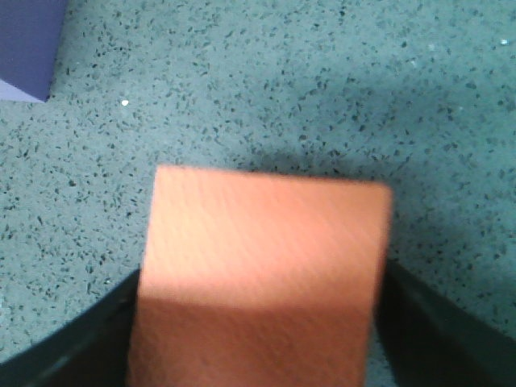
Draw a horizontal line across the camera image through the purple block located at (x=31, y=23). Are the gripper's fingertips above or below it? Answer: In the camera image, the gripper's fingertips are below the purple block located at (x=31, y=23).
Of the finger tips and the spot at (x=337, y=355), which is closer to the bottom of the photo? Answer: The spot at (x=337, y=355) is closer to the bottom edge than the finger tips.
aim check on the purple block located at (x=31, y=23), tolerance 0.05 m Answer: No
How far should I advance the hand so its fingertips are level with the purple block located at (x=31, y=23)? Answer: 8.3 cm in the pointing direction.
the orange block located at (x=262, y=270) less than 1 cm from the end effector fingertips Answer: No
